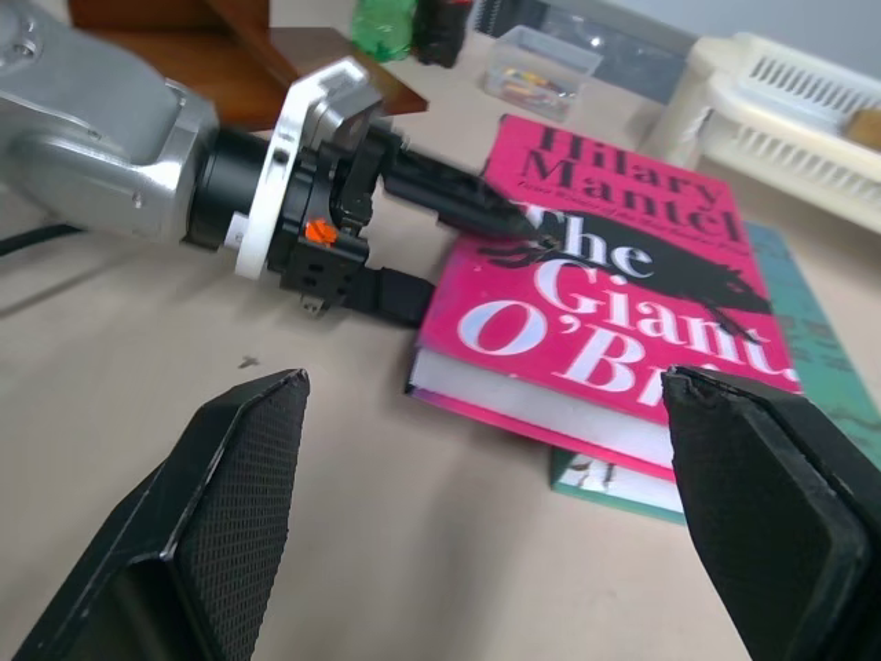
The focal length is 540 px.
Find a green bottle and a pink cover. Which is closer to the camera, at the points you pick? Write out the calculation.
Green bottle: at (380, 21), depth ~ 50.9 cm
Pink cover: at (640, 282), depth ~ 25.5 cm
Compare the depths: 25.5 < 50.9
Answer: pink cover
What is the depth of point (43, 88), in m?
0.166
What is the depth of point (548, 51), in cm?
59.6
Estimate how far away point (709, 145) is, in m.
0.414
